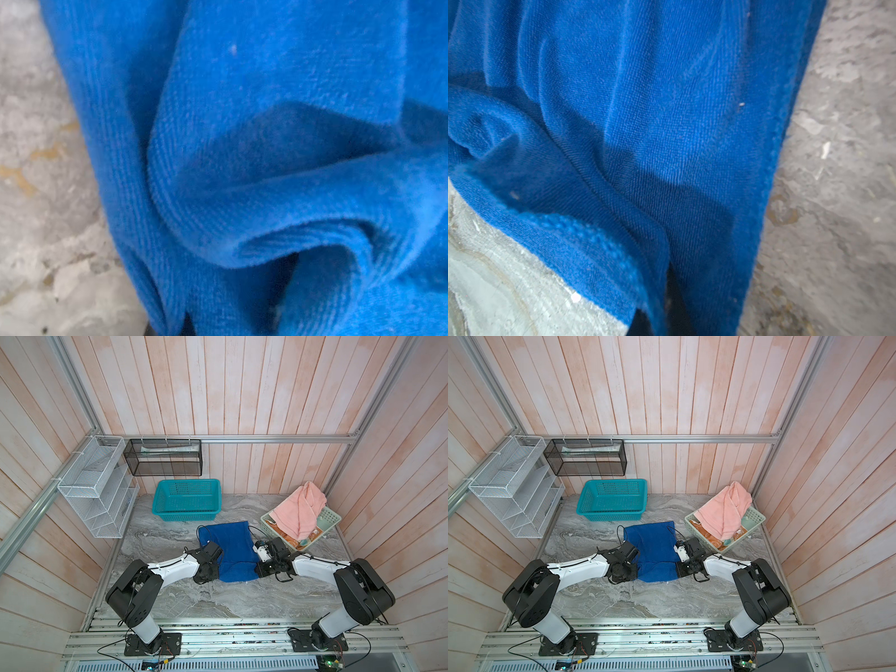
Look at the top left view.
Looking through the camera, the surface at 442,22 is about 8.8 cm away.
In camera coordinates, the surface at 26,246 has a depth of 7.3 cm.
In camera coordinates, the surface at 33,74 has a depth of 6.4 cm.
